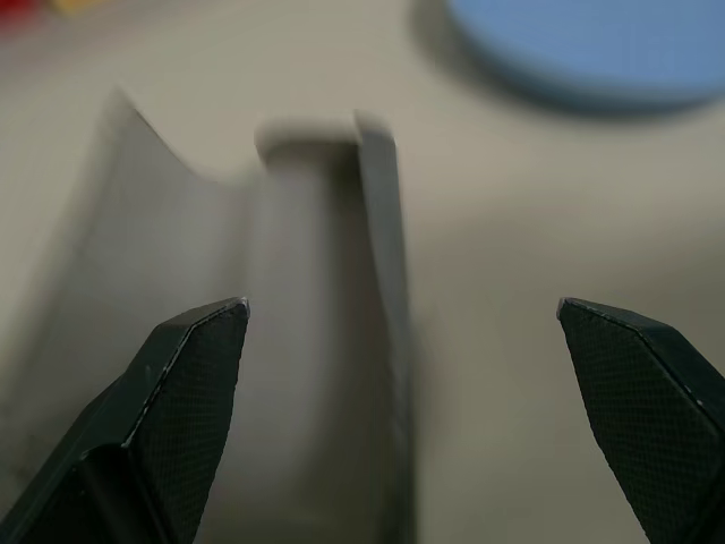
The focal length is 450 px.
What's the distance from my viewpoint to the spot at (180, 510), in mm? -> 66 mm
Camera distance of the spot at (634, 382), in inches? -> 2.9 in
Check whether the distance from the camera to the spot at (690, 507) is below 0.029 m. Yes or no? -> no
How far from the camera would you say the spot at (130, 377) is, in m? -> 0.065 m
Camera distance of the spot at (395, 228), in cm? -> 18.0 cm
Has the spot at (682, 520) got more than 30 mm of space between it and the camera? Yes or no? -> yes
